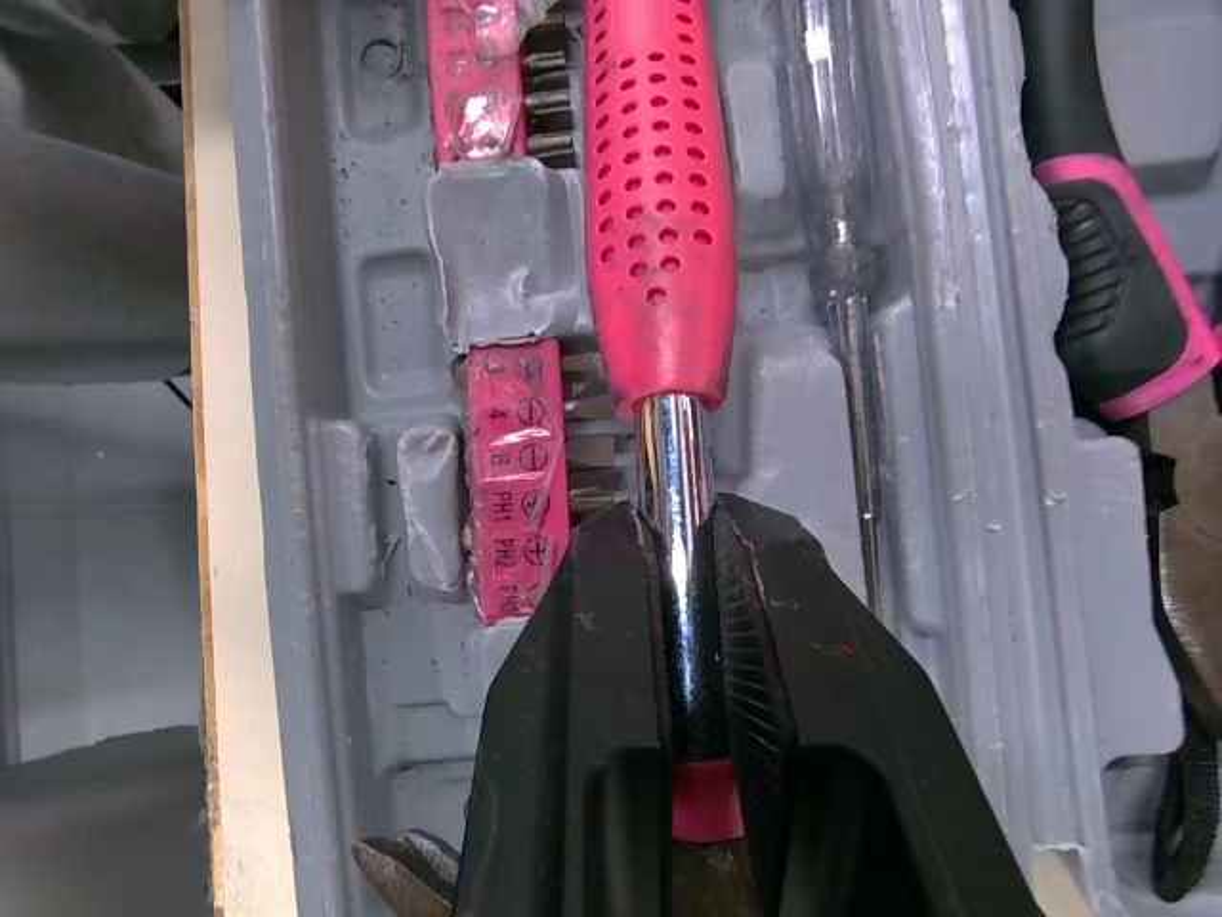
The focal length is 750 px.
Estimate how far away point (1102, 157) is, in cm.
12.1
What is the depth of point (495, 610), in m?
0.123
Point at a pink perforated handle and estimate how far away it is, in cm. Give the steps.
Pixel: (659, 195)
Endpoints: (586, 204), (731, 202)
Apparent span = √((731 − 586)² + (204 − 202)²) = 145 px
Real span ≈ 2.2 cm
Depth = focal length × real span / apparent span = 750 × 2.2 / 145 = 11.4 cm
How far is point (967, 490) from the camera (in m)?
0.119
